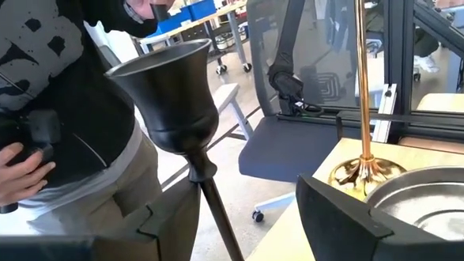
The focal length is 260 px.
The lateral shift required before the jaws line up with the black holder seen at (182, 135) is 25 millimeters to the left.
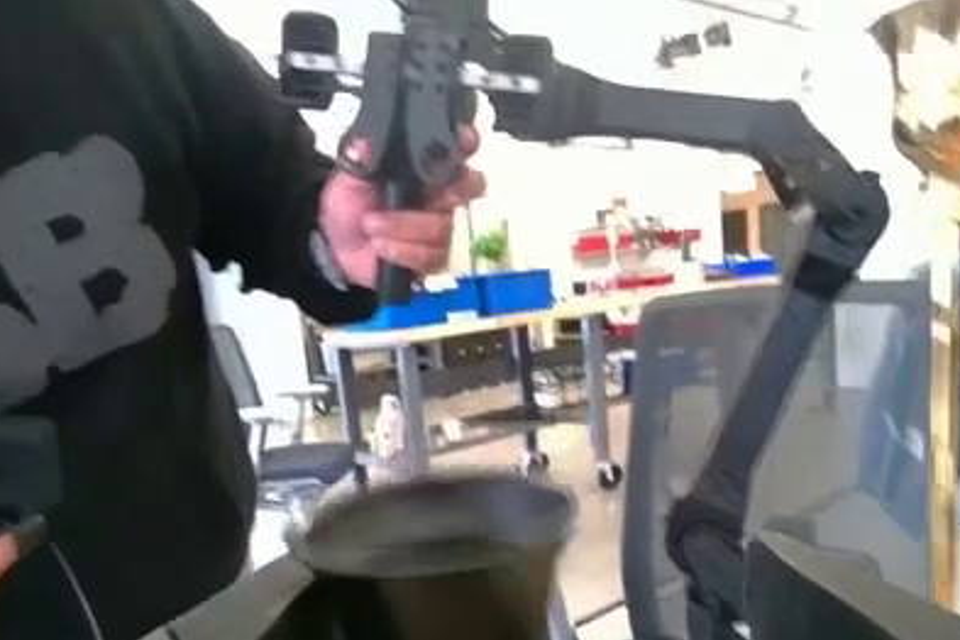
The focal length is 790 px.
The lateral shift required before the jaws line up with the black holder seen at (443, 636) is 15 millimeters to the left.
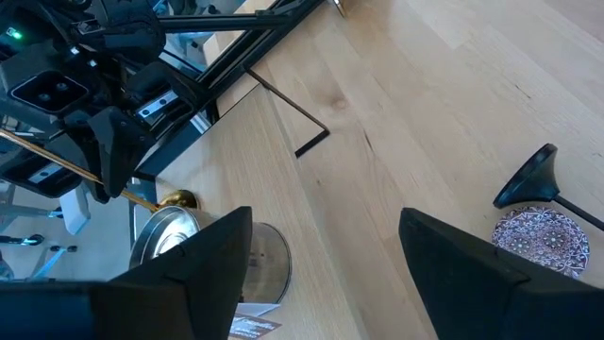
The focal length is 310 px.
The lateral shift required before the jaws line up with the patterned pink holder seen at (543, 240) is 185 millimeters to the right.
